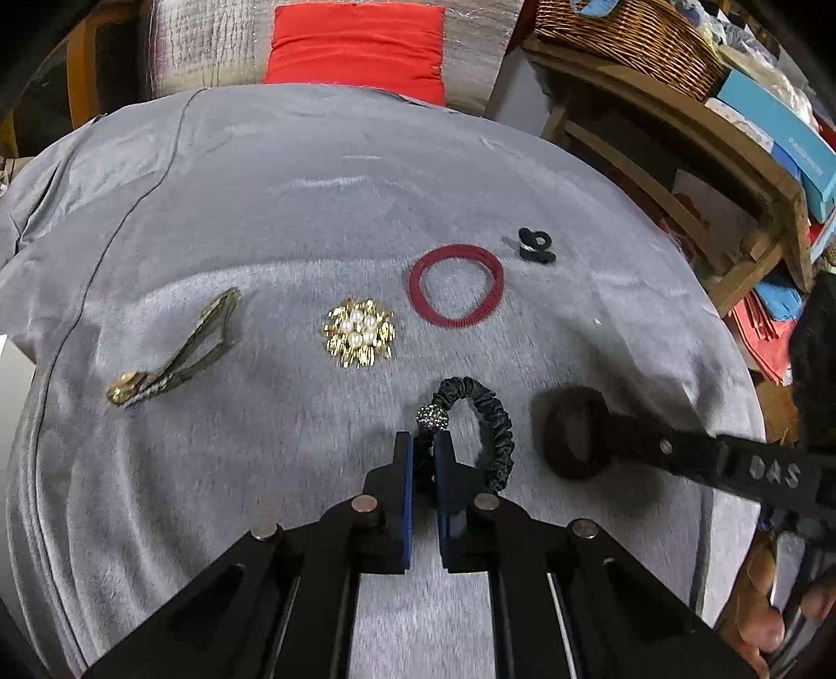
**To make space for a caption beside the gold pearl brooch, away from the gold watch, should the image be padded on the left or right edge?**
right

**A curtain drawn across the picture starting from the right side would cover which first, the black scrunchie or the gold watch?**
the black scrunchie

